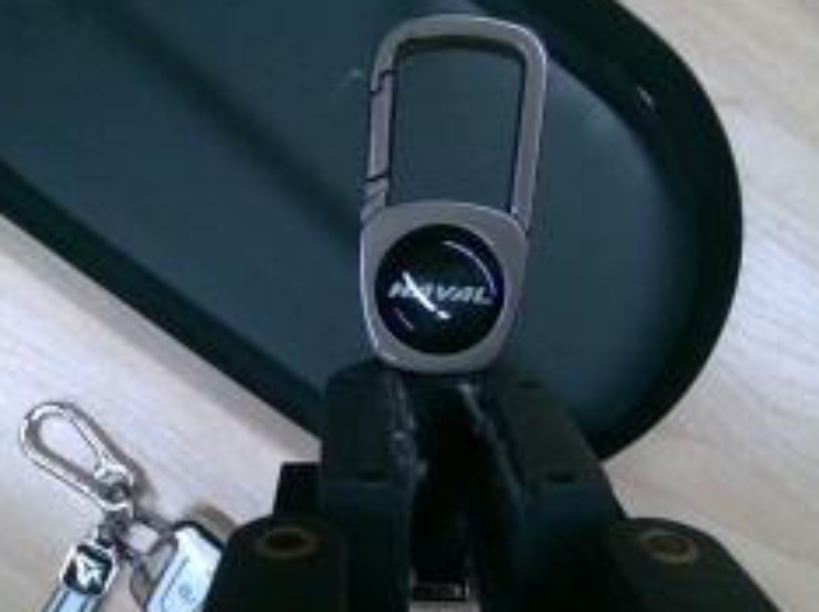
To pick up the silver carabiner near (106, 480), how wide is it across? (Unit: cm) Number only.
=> 2.1
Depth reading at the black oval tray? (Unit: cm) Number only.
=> 25.3
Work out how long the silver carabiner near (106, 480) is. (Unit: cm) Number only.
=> 4.5
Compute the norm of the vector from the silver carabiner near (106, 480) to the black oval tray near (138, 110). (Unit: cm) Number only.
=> 12.5
